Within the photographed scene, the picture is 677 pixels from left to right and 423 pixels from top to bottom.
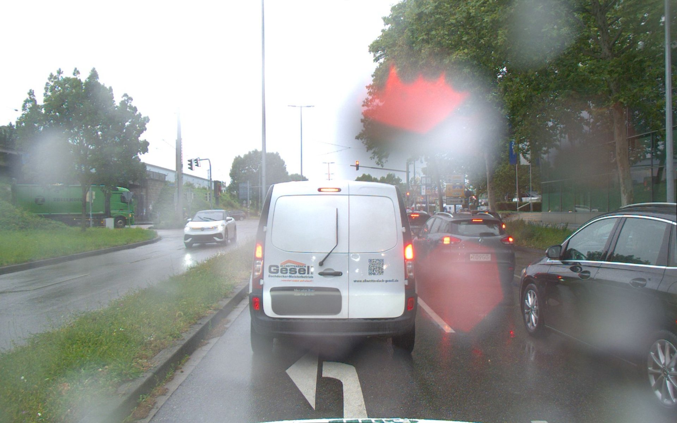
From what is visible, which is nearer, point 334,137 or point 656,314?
point 656,314

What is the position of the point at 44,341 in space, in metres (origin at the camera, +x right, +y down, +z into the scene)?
(-3.32, 1.41, 6.31)

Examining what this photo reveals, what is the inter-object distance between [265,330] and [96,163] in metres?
28.1

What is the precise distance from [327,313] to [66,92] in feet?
100

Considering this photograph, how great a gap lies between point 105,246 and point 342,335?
2197cm

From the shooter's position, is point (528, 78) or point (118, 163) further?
point (118, 163)

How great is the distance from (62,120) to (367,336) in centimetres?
2938

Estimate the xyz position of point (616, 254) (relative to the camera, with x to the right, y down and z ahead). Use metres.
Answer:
(2.58, 0.42, 5.39)

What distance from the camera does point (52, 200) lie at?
49297 millimetres

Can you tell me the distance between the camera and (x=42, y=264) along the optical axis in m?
18.6

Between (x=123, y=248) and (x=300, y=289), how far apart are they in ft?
74.5

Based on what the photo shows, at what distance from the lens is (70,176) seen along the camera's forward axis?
30.7 m

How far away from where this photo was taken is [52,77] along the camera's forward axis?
31.6 m

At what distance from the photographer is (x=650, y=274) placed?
469 centimetres

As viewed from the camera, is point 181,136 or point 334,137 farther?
point 181,136

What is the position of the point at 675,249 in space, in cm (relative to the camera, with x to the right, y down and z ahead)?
(269, 32, 461)

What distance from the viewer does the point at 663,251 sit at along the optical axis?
475cm

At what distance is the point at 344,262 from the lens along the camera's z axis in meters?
5.60

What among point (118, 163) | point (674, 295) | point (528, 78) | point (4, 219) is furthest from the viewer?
point (118, 163)

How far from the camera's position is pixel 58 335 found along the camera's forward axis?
6.38 meters

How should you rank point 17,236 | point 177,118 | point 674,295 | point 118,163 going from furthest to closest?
point 177,118 > point 118,163 > point 17,236 > point 674,295

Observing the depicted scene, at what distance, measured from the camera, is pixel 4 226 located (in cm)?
2854

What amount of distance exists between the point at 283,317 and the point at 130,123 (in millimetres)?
29881
